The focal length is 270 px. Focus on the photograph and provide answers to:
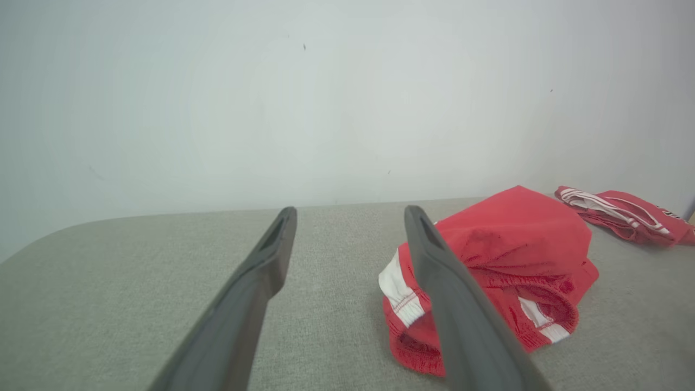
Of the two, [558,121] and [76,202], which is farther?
[558,121]

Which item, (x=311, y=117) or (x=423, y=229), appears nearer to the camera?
(x=423, y=229)

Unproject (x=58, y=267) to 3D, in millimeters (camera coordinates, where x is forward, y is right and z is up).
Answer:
(288, -336, -71)

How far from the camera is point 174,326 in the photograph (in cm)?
22.0

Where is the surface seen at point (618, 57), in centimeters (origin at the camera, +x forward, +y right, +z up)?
(59.2, 65.1, 35.7)

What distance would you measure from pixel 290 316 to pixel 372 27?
49.9 centimetres

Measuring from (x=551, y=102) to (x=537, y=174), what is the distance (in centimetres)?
17.9

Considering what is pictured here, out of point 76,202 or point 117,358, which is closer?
point 117,358

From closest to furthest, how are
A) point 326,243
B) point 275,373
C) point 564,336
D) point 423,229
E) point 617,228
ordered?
1. point 423,229
2. point 275,373
3. point 564,336
4. point 326,243
5. point 617,228

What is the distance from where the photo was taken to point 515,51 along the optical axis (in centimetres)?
54.2

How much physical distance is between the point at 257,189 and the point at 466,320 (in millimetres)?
543

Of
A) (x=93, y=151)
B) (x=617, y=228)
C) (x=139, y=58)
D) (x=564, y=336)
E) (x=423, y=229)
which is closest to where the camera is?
(x=423, y=229)

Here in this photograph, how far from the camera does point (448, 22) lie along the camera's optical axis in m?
0.495

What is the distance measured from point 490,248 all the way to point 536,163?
607mm

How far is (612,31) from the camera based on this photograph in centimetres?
56.2

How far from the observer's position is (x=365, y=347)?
21.1 cm

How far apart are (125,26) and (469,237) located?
588mm

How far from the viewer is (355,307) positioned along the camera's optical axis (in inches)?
9.60

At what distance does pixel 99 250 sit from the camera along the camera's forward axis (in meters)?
0.316

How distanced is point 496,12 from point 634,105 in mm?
503

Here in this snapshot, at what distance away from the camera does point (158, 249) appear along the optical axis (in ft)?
1.031

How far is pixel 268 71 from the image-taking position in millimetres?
471

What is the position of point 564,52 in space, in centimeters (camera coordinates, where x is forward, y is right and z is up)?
(56.3, 48.3, 34.3)
